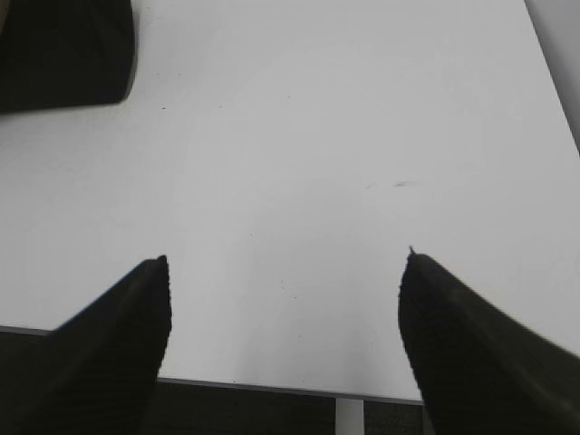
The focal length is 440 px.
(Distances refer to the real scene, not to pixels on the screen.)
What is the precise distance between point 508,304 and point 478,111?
19.6cm

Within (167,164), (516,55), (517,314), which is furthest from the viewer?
(516,55)

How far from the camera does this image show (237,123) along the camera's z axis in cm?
42.2

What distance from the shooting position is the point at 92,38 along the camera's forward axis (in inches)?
15.33

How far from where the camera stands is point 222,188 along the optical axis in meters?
0.386

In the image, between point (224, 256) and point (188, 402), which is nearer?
point (224, 256)

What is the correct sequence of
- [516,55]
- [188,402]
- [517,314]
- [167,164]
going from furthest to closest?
[188,402] > [516,55] > [167,164] > [517,314]

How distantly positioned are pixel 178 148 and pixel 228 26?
17.0cm

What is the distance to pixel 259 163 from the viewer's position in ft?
1.313

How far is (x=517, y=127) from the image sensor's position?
432 mm

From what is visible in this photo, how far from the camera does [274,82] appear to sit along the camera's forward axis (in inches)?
17.80

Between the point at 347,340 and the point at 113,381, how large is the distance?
0.852ft

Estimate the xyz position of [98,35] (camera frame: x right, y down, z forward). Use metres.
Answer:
(-0.169, -0.144, 0.390)

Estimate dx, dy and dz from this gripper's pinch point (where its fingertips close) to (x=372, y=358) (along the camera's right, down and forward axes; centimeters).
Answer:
(5.9, 8.7, 19.7)

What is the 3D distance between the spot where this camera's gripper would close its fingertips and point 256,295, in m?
0.224

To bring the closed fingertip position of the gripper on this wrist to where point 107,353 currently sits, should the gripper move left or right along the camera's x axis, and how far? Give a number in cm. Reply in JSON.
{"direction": "left", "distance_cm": 3.2}

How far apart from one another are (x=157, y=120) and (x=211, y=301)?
0.615 ft

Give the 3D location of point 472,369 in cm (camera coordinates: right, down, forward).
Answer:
(3.3, 3.1, 8.2)

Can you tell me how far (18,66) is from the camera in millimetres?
392

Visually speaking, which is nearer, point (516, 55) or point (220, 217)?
point (220, 217)

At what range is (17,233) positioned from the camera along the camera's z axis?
0.358 m

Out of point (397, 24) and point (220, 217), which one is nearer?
point (220, 217)

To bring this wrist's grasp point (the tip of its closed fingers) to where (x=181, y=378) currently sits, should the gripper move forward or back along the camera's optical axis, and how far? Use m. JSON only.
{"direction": "forward", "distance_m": 0.186}

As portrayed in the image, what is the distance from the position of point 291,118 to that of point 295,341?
0.690 feet

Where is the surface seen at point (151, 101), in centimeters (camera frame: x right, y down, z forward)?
(-13.6, -9.6, 43.2)

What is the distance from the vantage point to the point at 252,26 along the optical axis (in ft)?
1.617

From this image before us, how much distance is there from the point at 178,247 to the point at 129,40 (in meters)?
0.219
